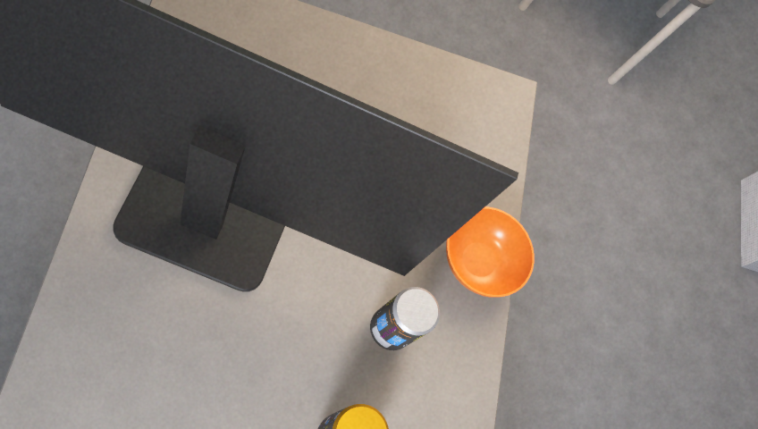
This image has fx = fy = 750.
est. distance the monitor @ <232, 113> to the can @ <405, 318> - 14 inches
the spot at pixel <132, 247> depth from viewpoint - 41 inches
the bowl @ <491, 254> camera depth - 47 inches
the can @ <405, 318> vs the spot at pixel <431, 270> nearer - the can @ <405, 318>
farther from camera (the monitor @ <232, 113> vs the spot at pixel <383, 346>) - the spot at pixel <383, 346>
